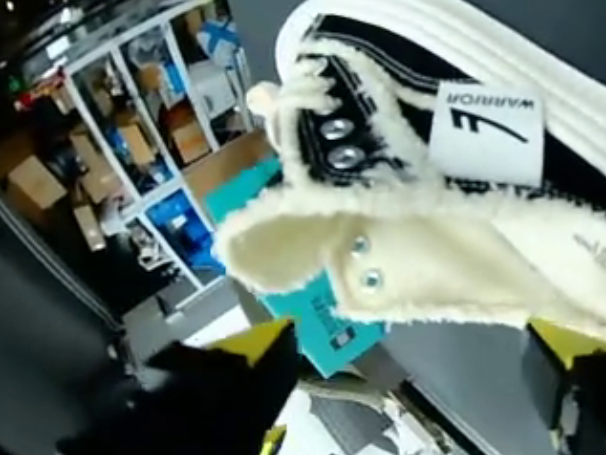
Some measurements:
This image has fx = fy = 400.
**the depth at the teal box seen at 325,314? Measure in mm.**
That's 617mm.

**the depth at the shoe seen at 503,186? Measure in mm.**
That's 103mm.

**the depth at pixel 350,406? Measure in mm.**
That's 2982mm.

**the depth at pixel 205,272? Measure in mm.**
That's 3989mm.

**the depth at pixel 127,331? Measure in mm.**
That's 4251mm.

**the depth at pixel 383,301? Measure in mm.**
That's 175mm.

